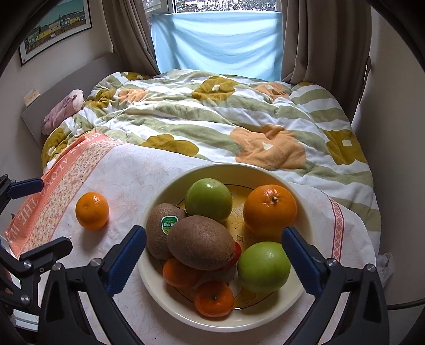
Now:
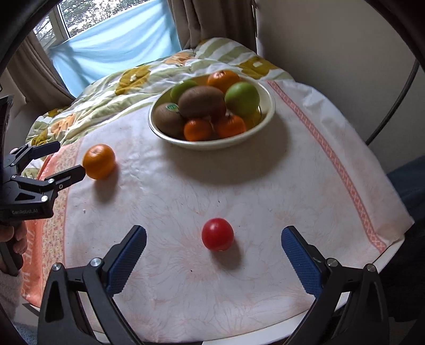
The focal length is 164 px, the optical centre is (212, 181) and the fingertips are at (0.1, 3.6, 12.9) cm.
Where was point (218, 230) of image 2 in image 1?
out of view
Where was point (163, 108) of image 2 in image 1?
[160, 216]
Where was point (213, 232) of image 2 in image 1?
out of view
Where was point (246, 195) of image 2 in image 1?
out of view
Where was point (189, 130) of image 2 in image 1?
[168, 272]
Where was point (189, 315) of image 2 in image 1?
out of view
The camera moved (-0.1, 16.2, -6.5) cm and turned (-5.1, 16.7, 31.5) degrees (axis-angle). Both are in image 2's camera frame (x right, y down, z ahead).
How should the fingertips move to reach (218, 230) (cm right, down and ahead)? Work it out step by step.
In image 1: out of view, so can't triangulate
Depth by eye ≈ 14.3 cm
Right of the camera = (x − centre x) × depth / focal length = (218 − 212) × 14.3 / 164 = 0.5 cm
Down from the camera = (y − centre y) × depth / focal length = (230 − 181) × 14.3 / 164 = 4.3 cm
Offset = (right, down, depth) − fingertips = (0.5, 4.3, 14.3) − (0.1, 3.6, 12.9) = (0.4, 0.7, 1.4) cm
Between the fingers? maybe
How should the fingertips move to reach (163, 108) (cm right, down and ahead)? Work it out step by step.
In image 1: (160, 216)
Lens distortion: too large to triangulate
Depth by eye ≈ 20.9 cm
Right of the camera ≈ -7.1 cm
Down from the camera ≈ -10.5 cm
Offset = (right, down, depth) − fingertips = (-7.1, -10.5, 20.9) − (0.1, 3.6, 12.9) = (-7.2, -14.1, 8.0) cm
Between the fingers? no
